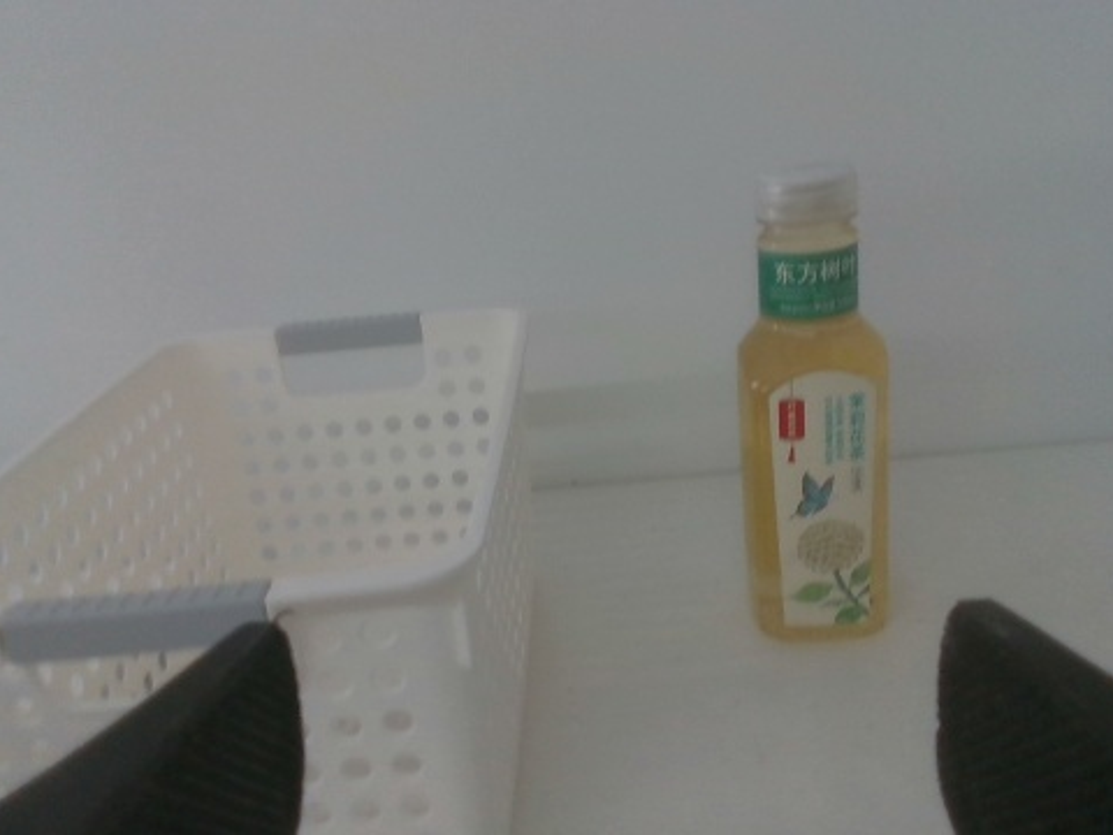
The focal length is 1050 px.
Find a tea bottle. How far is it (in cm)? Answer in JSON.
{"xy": [812, 418], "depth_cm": 41.1}
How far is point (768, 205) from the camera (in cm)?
40.4
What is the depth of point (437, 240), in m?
0.59
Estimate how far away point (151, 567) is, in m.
0.46
